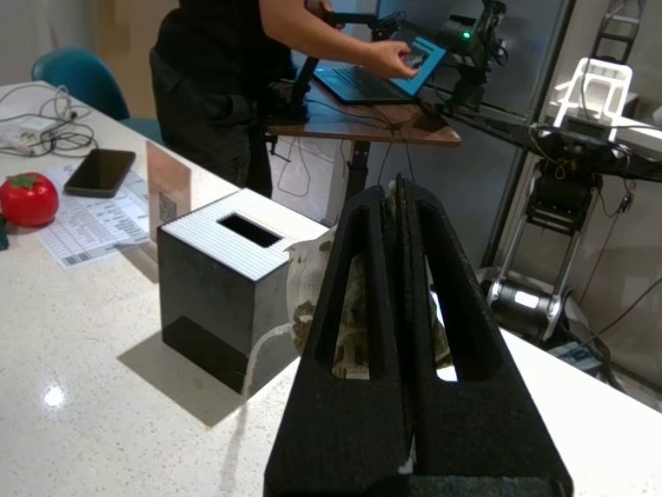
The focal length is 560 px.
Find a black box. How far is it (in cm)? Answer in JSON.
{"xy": [226, 295], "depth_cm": 54.4}
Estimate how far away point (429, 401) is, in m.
0.077
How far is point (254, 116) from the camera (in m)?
1.378
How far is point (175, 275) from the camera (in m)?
0.578
